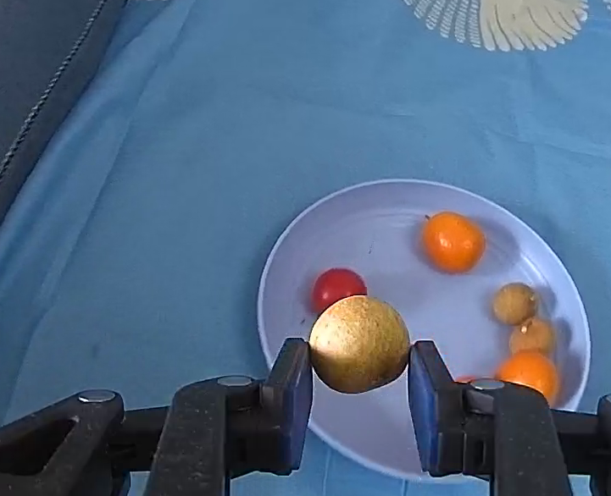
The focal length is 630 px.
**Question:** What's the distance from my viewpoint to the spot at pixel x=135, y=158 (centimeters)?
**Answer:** 41 cm

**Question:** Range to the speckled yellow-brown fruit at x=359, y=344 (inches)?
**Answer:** 5 in

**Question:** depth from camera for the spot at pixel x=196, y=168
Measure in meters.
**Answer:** 0.41 m

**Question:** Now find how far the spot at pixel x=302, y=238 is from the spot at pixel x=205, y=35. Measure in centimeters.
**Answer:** 21 cm

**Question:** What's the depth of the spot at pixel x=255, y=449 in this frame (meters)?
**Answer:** 0.10 m

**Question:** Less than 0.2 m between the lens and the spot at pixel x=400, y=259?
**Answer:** no

